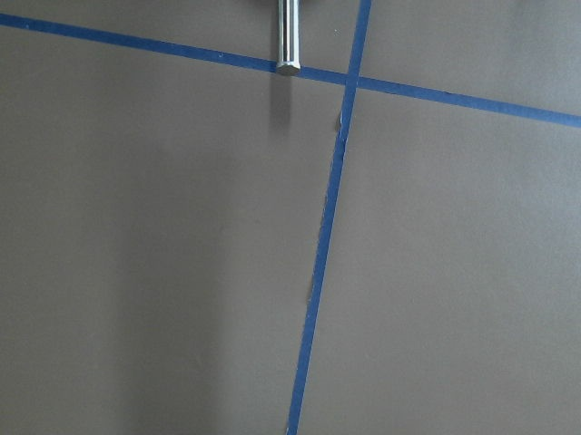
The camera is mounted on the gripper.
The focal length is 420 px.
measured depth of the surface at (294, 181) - 37.7 cm
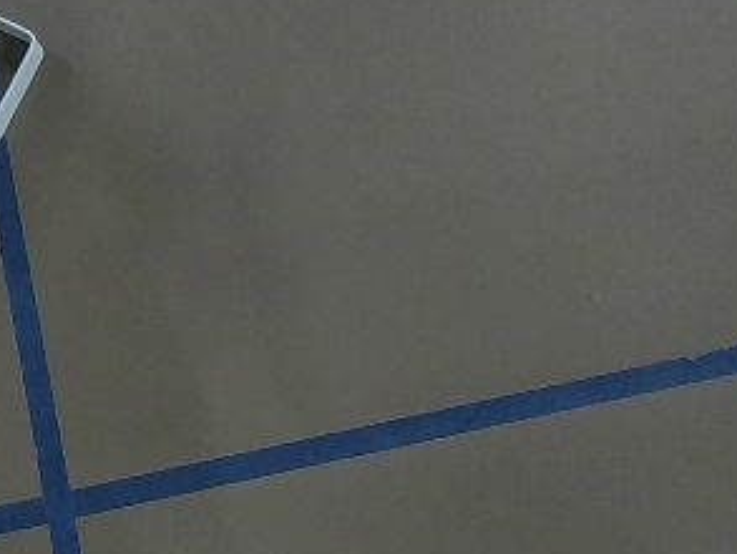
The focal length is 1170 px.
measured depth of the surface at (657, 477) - 42.7 cm
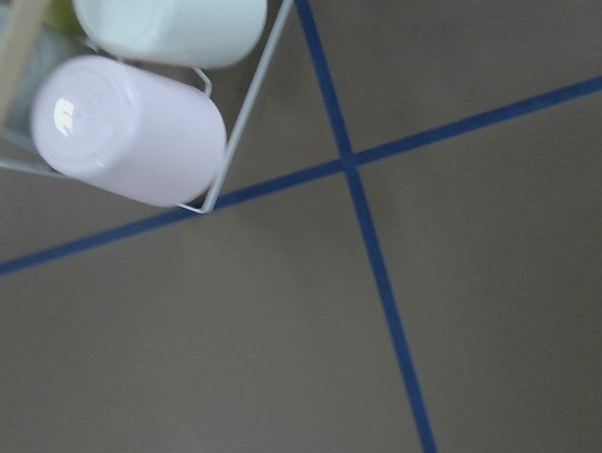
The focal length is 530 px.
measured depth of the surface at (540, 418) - 37.8 cm
